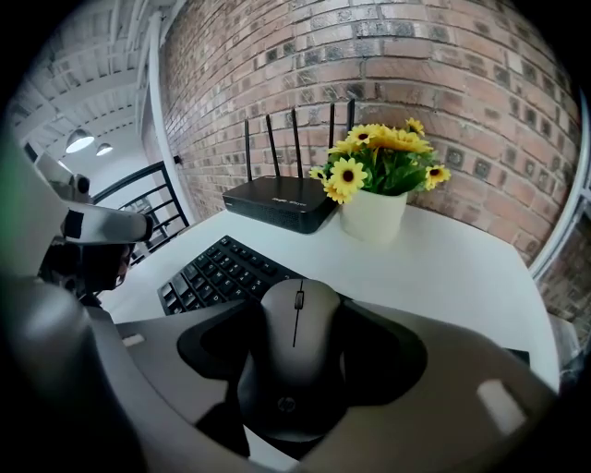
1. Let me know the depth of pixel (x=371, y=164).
roughly 15.6 cm
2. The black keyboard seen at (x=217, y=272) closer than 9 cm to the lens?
no
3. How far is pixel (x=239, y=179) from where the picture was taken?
roughly 66.5 cm
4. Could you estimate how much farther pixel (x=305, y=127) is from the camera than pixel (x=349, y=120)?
roughly 16.0 cm
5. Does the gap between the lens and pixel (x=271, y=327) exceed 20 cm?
no
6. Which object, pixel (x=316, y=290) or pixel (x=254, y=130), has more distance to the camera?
pixel (x=254, y=130)
